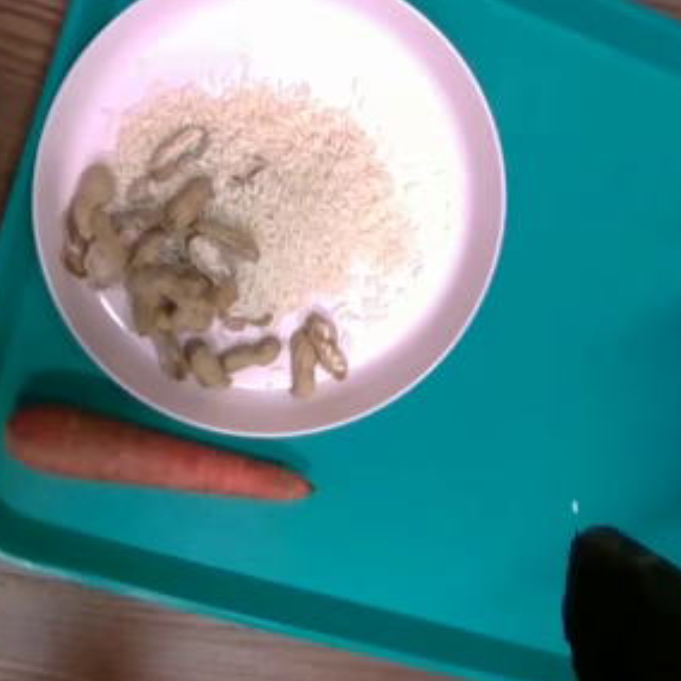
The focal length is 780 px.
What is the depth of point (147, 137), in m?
0.307
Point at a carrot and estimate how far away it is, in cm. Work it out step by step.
Location: (68, 442)
Endpoints: (7, 430), (310, 490)
Size in the image = sqrt((310 - 7)^2 + (490 - 430)^2) = 309 px
True size ≈ 12.7 cm
Depth = focal length * true size / size in the image = 780 * 12.7 / 309 = 32.1 cm
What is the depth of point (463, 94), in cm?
30.9
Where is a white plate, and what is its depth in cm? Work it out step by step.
Location: (281, 22)
Endpoints: (34, 199), (504, 199)
Size in the image = 504 - 34 = 470 px
True size ≈ 18.6 cm
Depth = focal length * true size / size in the image = 780 * 18.6 / 470 = 30.9 cm
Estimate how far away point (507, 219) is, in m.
0.337
